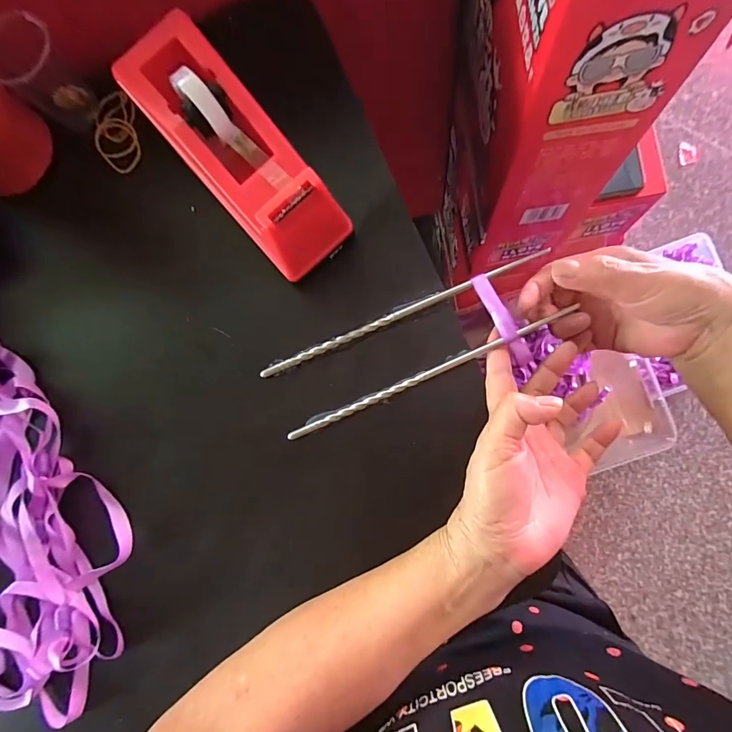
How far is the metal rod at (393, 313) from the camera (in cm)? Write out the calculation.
Edge pixels: (260, 377), (545, 249)
Real size ≈ 22.5 cm
Size in pixels = sqrt((545 - 260)^2 + (377 - 249)^2) = 312 px
Focal length ≈ 420 px
Distance from the camera = focal length * real size / size in pixels = 420 * 22.5 / 312 = 30.3 cm
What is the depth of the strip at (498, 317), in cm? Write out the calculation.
Edge pixels: (479, 274), (533, 370)
Real size ≈ 7.8 cm
Size in pixels = sqrt((533 - 479)^2 + (370 - 274)^2) = 110 px
Distance from the camera = focal length * real size / size in pixels = 420 * 7.8 / 110 = 29.8 cm
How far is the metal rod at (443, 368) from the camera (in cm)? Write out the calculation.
Edge pixels: (286, 436), (578, 309)
Real size ≈ 22.6 cm
Size in pixels = sqrt((578 - 286)^2 + (436 - 309)^2) = 318 px
Distance from the camera = focal length * real size / size in pixels = 420 * 22.6 / 318 = 29.8 cm
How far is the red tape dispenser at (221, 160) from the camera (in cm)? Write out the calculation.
Edge pixels: (143, 38), (325, 258)
Real size ≈ 18.6 cm
Size in pixels = sqrt((325 - 143)^2 + (258 - 38)^2) = 286 px
Distance from the camera = focal length * real size / size in pixels = 420 * 18.6 / 286 = 27.3 cm
